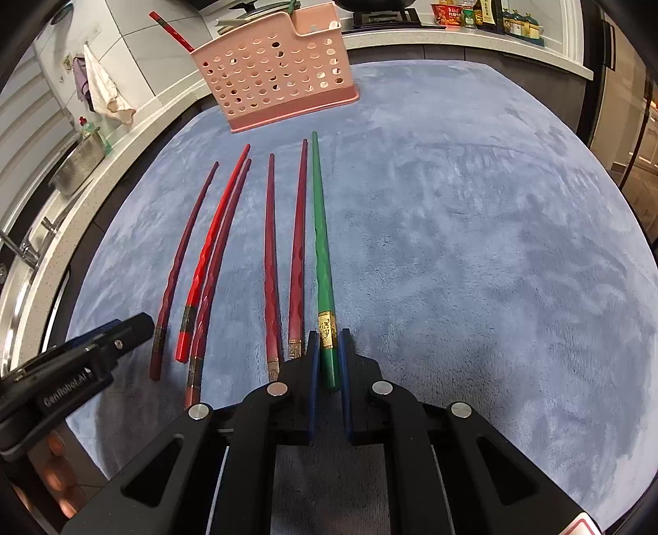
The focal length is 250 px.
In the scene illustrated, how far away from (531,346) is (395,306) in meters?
0.077

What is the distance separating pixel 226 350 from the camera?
0.138 metres

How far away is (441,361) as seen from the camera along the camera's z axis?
4.20 inches

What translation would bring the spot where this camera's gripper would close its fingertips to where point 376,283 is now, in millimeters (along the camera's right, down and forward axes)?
(24, -33, 7)

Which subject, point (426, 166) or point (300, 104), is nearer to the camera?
point (426, 166)

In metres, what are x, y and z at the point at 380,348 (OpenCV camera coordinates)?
(0.024, 0.035, 0.118)

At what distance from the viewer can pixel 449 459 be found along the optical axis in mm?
50

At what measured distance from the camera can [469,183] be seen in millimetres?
155

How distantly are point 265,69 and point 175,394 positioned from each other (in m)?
0.335

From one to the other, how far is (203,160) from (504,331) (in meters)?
0.361

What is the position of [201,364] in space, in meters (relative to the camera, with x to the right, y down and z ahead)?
(-0.080, 0.054, 0.136)

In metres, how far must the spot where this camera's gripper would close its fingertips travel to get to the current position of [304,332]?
0.017

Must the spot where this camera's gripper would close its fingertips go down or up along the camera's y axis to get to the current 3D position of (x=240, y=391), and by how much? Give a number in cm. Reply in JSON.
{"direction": "down", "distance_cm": 2.6}

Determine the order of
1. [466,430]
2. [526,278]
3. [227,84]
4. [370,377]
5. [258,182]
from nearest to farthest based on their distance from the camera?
[466,430]
[370,377]
[526,278]
[258,182]
[227,84]

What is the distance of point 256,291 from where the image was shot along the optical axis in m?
0.154

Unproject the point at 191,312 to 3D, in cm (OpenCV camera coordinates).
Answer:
(-9.6, 2.4, 15.5)

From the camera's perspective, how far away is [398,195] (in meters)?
0.164

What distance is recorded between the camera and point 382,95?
0.260 metres

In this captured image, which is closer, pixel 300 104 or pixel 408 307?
pixel 408 307

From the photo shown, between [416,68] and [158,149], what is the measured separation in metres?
0.592

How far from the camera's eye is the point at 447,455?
5.2 cm

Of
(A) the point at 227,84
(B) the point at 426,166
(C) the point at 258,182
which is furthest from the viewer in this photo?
(A) the point at 227,84

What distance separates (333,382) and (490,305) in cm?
8.8

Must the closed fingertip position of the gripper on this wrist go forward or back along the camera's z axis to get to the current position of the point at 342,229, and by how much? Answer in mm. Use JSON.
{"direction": "forward", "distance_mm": 32}

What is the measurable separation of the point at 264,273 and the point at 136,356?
5.19 inches

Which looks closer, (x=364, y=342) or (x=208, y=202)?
(x=364, y=342)

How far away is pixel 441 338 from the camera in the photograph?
0.112 meters
